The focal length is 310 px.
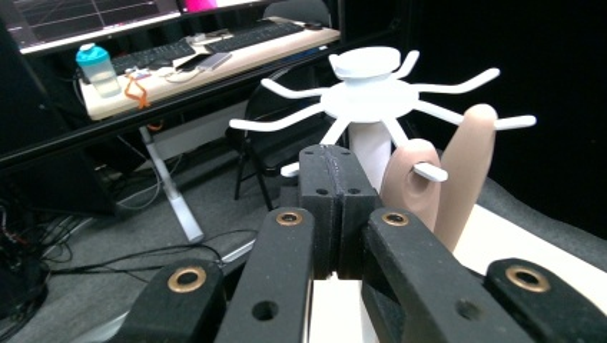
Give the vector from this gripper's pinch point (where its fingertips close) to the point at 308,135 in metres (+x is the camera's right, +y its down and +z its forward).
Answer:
(0.014, -0.165, 1.220)

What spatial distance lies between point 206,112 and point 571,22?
5.101ft

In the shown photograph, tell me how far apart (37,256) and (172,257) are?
0.632 m

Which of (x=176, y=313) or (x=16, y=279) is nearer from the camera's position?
(x=176, y=313)

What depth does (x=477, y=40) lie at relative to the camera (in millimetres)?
1171

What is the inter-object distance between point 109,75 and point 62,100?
12.21 inches

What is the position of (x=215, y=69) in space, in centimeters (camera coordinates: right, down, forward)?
(-32.4, -37.9, 114.6)

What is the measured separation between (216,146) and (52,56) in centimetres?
100.4

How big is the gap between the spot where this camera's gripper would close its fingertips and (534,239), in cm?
61.1

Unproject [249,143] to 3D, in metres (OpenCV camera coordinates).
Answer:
(-0.202, -0.107, 1.181)

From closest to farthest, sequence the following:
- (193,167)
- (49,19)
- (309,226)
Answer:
(309,226) → (49,19) → (193,167)

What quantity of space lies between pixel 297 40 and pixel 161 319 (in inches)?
56.01

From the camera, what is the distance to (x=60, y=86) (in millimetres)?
1262

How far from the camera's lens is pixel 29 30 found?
4.276 feet

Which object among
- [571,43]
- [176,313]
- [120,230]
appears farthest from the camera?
[120,230]

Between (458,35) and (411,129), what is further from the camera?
(411,129)

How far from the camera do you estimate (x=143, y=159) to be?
1922mm

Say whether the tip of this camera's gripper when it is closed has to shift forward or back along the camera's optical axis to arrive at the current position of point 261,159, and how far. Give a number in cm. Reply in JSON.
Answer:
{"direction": "forward", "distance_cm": 111.3}

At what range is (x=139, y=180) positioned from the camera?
192.3cm

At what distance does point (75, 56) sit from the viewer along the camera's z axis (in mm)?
1403

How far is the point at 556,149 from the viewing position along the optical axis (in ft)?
3.656

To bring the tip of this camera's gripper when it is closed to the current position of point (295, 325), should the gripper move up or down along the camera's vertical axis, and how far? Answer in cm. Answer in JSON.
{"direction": "down", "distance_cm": 1.7}

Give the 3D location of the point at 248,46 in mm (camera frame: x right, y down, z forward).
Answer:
(-235, -538, 1330)

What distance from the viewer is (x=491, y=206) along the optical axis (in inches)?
55.02

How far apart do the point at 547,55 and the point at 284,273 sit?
130.5 cm

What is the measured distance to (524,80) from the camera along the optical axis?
43.34 inches
